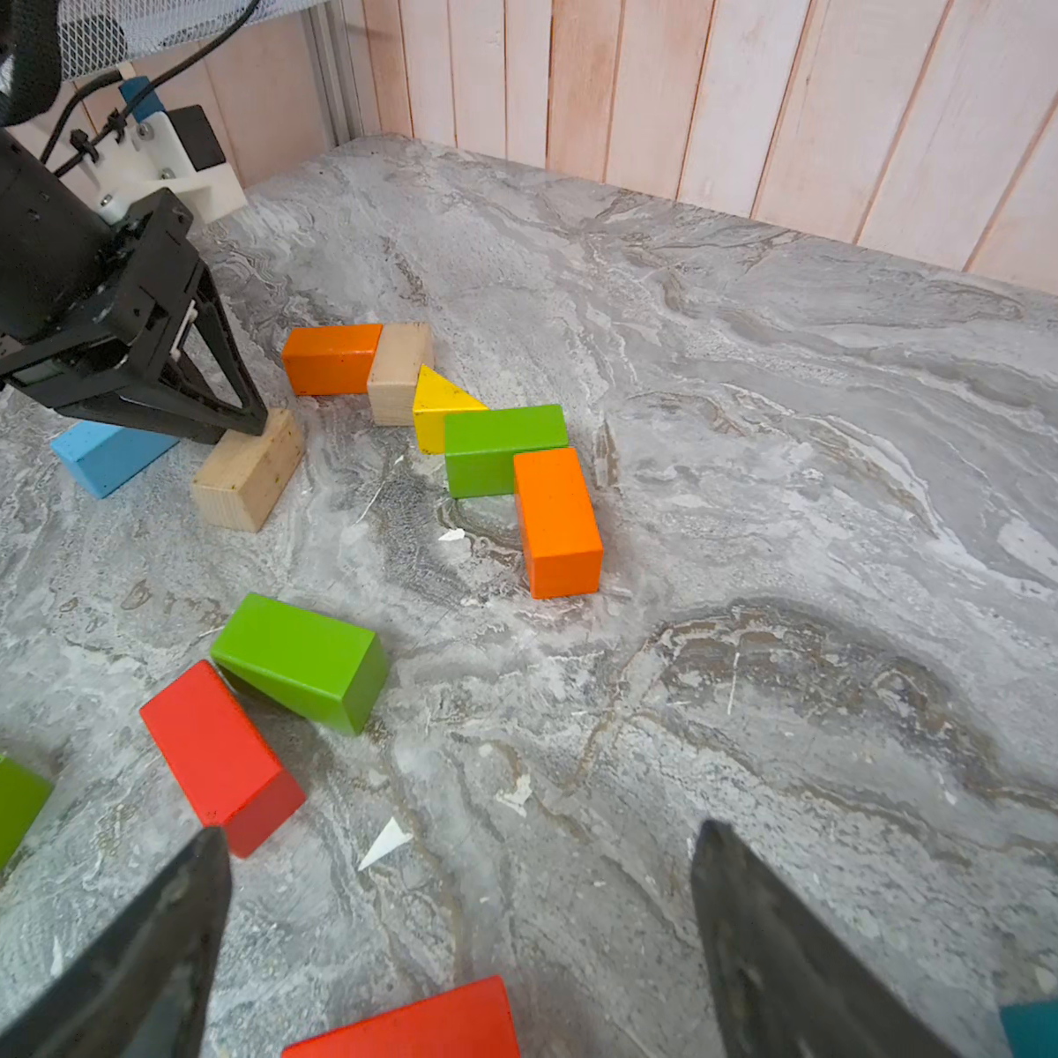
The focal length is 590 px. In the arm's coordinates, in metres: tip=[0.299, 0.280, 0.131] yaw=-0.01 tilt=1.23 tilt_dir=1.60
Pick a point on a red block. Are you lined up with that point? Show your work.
Red block: at (220, 757)
Going straight down, the gripper lands at: (507, 987)
Gap right in the image ≈ -0.095 m
Gap up in the image ≈ 0.056 m
Image right, in the arm's axes = (cos(yaw), sin(yaw)) = (cos(-0.01), sin(-0.01)) = (1.000, -0.010)
Image up, in the arm's axes = (-sin(yaw), cos(yaw)) = (0.010, 1.000)
Move = gap right × image right + gap up × image up = -0.095 × (1.000, -0.010) + 0.056 × (0.010, 1.000) = (-0.094, 0.057) m
Goal = tip + move = (0.299, 0.280) + (-0.094, 0.057) = (0.205, 0.337) m
Length of the move = √((-0.094)² + 0.057²) = 0.110 m
Lined up (within 0.02 m)? 0.110 ≥ 0.02, so no
